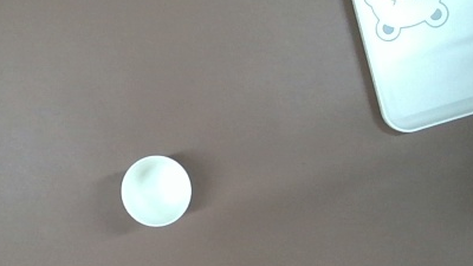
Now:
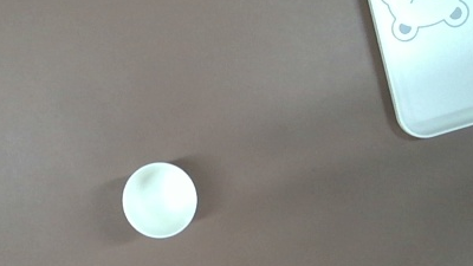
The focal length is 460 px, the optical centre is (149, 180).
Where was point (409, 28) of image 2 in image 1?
[392, 29]
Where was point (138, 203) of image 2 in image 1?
[137, 195]
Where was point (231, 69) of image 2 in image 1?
[223, 68]
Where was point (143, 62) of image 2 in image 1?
[141, 62]
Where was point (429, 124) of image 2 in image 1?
[413, 119]
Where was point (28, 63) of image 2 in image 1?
[33, 64]
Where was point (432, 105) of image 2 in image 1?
[415, 101]
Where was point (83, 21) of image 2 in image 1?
[84, 24]
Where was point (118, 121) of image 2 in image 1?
[118, 118]
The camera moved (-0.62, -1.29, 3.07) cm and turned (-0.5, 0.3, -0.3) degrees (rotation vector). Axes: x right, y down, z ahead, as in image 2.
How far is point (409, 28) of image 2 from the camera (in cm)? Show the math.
In image 1: (392, 29)
Lens distortion: small
With the camera's turn undone = (392, 29) rotated by (0.5, -0.3, 0.3) degrees = (390, 26)
Disparity in x = 390 - 409 = -19 px
Pixels from centre = 390 - 149 = 241 px
Depth = (focal length * move right - pixels from centre * move ahead) / disparity = (460 * (-0.62) - 241 * 3.07) / (-19) = (-285.2 - 739.87) / (-19) = -1025.07 / (-19) = 54.0 cm
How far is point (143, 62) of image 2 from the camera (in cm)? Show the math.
In image 1: (141, 62)
Lens distortion: small
With the camera's turn undone = (141, 62) rotated by (0.5, -0.3, 0.3) degrees = (139, 58)
Disparity in x = 139 - 143 = -4 px, too small to triangulate
Depth ~ 54.3 cm
